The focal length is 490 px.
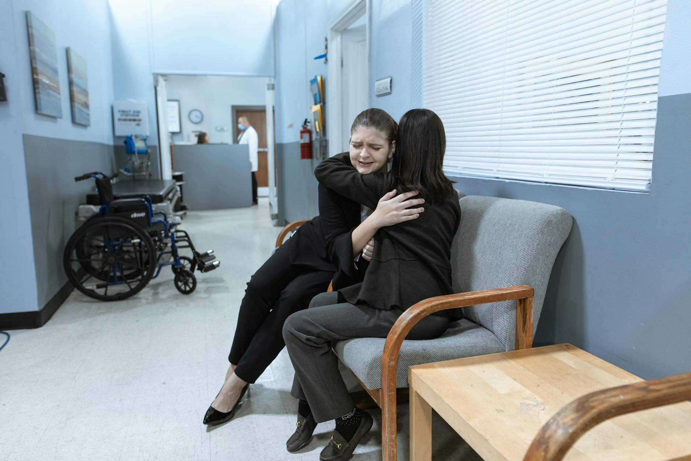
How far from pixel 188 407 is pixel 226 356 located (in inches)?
19.6

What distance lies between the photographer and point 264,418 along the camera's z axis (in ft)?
6.24

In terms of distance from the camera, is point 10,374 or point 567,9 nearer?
point 567,9

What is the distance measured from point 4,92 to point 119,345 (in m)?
1.48

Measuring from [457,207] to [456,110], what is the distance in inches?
30.2

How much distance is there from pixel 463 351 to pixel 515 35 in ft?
3.84

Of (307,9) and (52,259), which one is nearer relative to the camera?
(52,259)

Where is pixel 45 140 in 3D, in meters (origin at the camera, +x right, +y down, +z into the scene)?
(-1.88, -0.56, 3.09)

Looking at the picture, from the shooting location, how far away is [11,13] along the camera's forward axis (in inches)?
104

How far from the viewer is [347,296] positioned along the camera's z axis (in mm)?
1581

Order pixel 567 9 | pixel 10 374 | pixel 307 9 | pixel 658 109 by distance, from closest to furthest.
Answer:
pixel 658 109, pixel 567 9, pixel 10 374, pixel 307 9

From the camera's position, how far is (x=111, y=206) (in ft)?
11.0

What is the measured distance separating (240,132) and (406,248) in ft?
29.7

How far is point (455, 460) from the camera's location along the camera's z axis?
1.62 metres

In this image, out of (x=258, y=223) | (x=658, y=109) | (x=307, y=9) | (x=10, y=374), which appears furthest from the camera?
(x=258, y=223)

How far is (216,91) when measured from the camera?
9922 millimetres

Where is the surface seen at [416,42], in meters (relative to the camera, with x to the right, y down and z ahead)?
(0.37, -0.98, 2.57)

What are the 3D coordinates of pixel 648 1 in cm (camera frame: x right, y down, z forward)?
(80, -60, 130)

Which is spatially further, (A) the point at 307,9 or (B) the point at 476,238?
(A) the point at 307,9

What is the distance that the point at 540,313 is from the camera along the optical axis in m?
1.56

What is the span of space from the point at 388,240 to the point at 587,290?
2.04 feet

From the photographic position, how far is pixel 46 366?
7.65 ft

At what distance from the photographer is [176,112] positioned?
31.8ft
